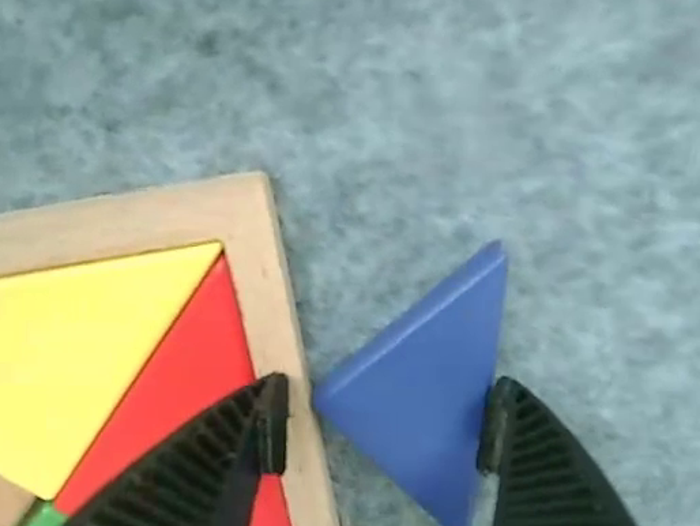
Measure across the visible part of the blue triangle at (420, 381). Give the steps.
Actual size ≈ 2.9 cm
Endpoints: (334, 369), (487, 392)
Apparent size = sqrt((487 - 334)^2 + (392 - 369)^2) = 155 px
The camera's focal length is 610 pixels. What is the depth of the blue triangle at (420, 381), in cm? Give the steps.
Depth = focal length * actual size / apparent size = 610 * 2.9 / 155 = 11.4 cm
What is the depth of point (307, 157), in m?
0.110
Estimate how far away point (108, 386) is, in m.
0.118
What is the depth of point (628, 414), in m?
0.126
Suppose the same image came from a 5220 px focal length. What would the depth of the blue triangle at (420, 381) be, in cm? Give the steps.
Depth = focal length * actual size / apparent size = 5220 * 2.9 / 155 = 97.7 cm
